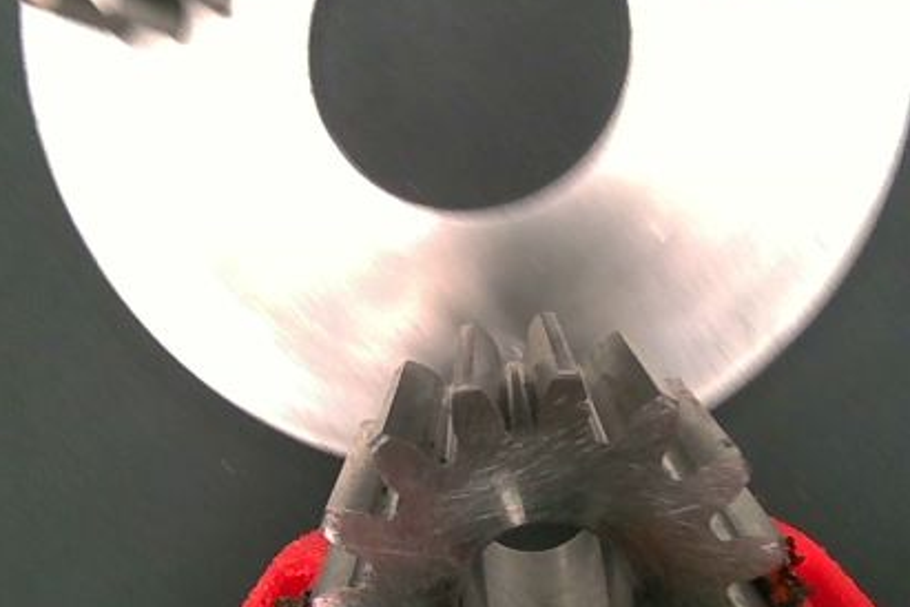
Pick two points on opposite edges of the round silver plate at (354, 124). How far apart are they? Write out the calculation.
True size ~ 13.8 cm
Edges: (38, 124), (906, 124)
Apparent size = 906 - 38 = 868 px
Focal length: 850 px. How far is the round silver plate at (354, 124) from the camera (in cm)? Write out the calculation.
Distance = focal length * true size / apparent size = 850 * 13.8 / 868 = 13.5 cm
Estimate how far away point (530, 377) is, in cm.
7.9
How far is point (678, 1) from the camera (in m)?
0.131
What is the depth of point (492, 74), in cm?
13.9
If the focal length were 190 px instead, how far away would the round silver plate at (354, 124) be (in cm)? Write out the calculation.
Distance = focal length * true size / apparent size = 190 * 13.8 / 868 = 3.0 cm
